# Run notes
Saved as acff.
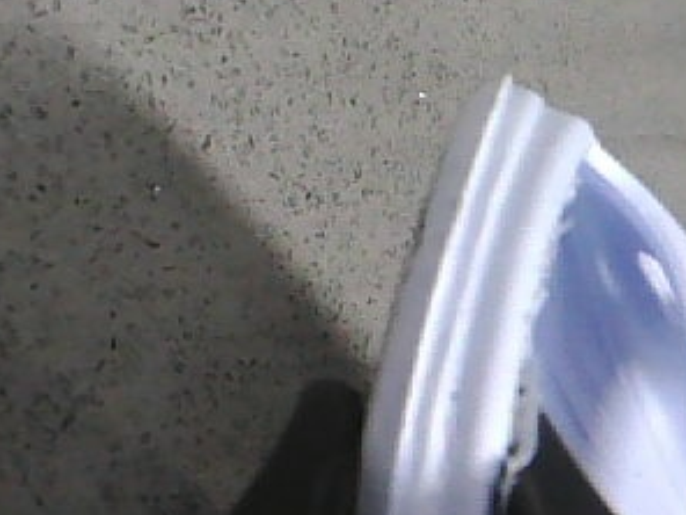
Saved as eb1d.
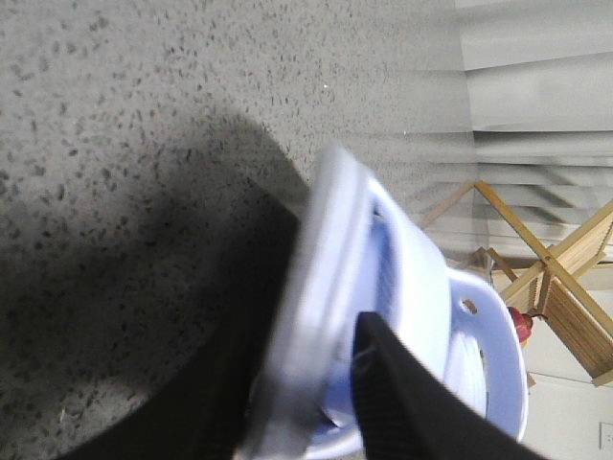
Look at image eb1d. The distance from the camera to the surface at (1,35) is 9.3 centimetres.
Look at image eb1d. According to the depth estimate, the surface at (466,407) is 7.7 centimetres from the camera.
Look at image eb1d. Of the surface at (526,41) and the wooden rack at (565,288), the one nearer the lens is the surface at (526,41).
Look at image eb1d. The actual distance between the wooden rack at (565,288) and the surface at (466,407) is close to 86.8 centimetres.
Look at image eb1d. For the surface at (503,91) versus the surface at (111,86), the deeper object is the surface at (503,91).
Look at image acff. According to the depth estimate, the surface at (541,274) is 10.4 centimetres from the camera.
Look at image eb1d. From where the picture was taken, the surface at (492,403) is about 19.5 centimetres away.
